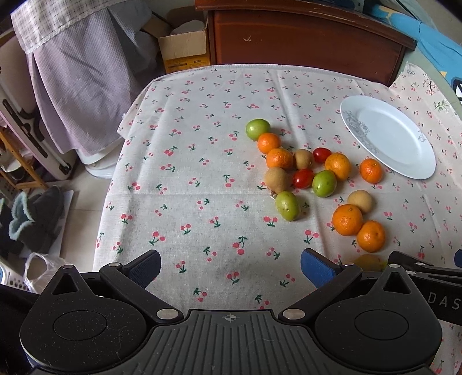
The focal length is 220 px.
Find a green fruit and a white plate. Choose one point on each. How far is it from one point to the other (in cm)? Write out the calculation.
Green fruit: pixel (288, 207), depth ≈ 20.3 cm
White plate: pixel (382, 129), depth ≈ 29.5 cm
Gap across the image ≈ 24.6 cm
Depth gap = 29.5 - 20.3 = 9.2 cm
Total distance = √(gap across the image² + depth gap²) = √(24.6² + 9.2²) = 26.3 cm
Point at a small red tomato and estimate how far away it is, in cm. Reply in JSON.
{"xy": [302, 180], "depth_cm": 22.5}
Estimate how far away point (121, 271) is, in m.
0.092
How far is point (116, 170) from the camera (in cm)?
25.6
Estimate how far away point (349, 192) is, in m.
0.232
